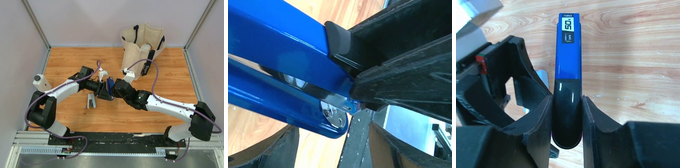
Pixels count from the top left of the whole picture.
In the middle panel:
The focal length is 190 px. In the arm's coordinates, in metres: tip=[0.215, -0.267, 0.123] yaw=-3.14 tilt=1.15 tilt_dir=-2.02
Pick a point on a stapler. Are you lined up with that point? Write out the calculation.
Stapler: at (257, 55)
Going straight down, the gripper lands at: (266, 121)
Offset right in the picture ≈ -0.077 m
Offset up in the picture ≈ 0.031 m
Picture right, in the arm's axes = (cos(yaw), sin(yaw)) = (cos(-3.14), sin(-3.14)) = (-1.000, -0.002)
Picture up, in the arm's axes = (-sin(yaw), cos(yaw)) = (0.002, -1.000)
Move = offset right * picture right + offset up * picture up = -0.077 * (-1.000, -0.002) + 0.031 * (0.002, -1.000) = (0.077, -0.031) m
New position = tip + move = (0.215, -0.267) + (0.077, -0.031) = (0.292, -0.298) m
Length of the move = sqrt(0.077^2 + (-0.031)^2) = 0.083 m
Lined up (within 0.02 m)? 0.083 >= 0.02, so no
